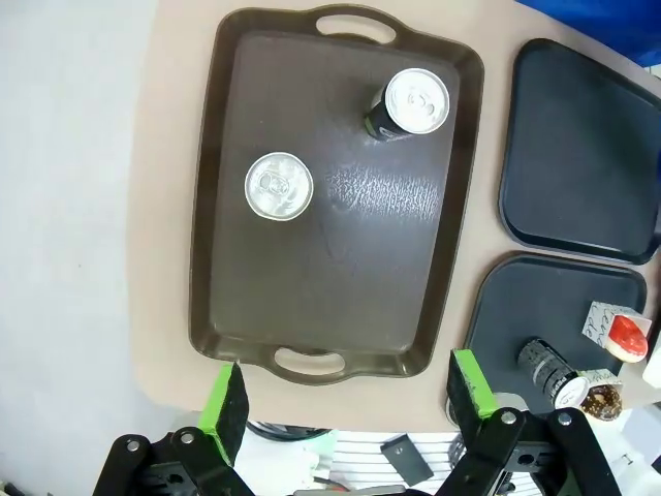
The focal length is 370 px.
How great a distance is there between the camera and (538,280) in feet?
1.437

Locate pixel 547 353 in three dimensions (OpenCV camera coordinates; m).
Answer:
(0.278, 0.128, 0.411)

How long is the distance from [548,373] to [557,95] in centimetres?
34.3

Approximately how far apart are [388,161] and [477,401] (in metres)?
0.316

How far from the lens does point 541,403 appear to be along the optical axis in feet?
1.618

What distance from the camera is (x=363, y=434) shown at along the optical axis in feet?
2.163

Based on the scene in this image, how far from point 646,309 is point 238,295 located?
2.120ft

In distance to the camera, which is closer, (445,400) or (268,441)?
(445,400)

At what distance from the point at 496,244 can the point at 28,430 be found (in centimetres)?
132.7

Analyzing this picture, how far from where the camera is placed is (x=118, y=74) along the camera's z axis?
38.4 cm

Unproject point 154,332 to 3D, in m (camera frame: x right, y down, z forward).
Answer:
(-0.223, 0.100, 0.432)

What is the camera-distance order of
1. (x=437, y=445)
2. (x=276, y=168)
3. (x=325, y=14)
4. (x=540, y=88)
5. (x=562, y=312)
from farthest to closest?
(x=437, y=445) → (x=562, y=312) → (x=540, y=88) → (x=325, y=14) → (x=276, y=168)

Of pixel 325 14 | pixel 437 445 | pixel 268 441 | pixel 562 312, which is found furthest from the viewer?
pixel 437 445

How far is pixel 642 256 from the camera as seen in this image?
0.440 m

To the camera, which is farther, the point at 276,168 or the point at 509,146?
the point at 509,146

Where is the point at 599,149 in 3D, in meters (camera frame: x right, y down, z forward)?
(0.362, -0.140, 0.397)

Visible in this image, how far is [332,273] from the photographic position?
16.50 inches

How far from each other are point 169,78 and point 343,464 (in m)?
0.731

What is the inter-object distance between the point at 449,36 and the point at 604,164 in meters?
0.272

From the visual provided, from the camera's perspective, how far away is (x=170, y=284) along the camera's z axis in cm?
41.6

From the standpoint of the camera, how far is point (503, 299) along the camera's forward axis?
1.446 feet

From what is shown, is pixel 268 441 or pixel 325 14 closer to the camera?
pixel 325 14

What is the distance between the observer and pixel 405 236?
0.412m
